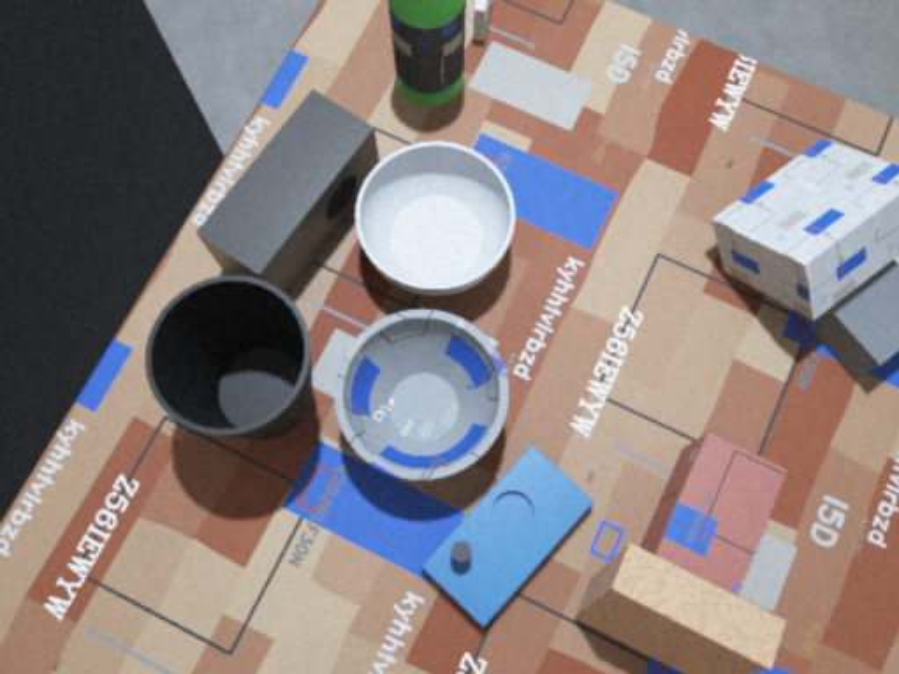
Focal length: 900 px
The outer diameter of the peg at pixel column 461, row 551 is 1.1 cm.
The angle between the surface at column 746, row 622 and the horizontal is 12 deg.
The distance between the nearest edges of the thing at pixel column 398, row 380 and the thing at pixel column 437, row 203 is 1.5 cm.
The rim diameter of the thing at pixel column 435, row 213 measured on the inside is 8.9 cm.
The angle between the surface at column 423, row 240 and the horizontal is 0 deg.
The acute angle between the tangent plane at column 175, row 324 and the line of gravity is 8 deg.
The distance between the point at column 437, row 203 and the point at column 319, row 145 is 8.8 cm.
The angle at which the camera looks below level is 74 deg.
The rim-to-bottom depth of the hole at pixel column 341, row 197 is 0.8 cm.
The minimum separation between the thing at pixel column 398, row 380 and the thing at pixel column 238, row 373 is 1.4 cm.
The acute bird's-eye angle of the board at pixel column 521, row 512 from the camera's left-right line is 47 deg.
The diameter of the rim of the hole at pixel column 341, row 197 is 3.1 cm.
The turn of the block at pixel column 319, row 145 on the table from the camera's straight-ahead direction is 35 deg.
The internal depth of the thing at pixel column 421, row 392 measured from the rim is 4.1 cm.
